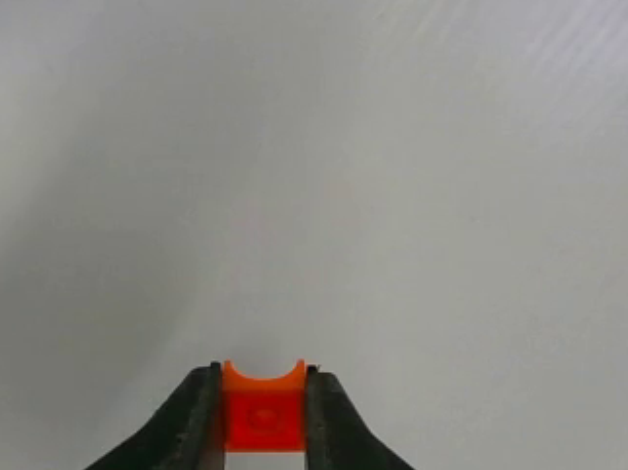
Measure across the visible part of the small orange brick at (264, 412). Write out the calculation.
Actual size ≈ 1.4 cm
Endpoints: (264, 379), (264, 451)
Apparent size = 451 - 379 = 72 px
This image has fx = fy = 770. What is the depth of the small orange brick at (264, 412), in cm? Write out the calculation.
Distance from the camera = focal length × actual size / apparent size = 770 × 1.4 / 72 = 15.0 cm
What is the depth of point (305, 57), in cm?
16.9
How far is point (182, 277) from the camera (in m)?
0.190
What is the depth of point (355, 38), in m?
0.168
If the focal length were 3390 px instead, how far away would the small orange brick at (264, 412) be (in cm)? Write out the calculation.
Distance from the camera = focal length × actual size / apparent size = 3390 × 1.4 / 72 = 65.9 cm
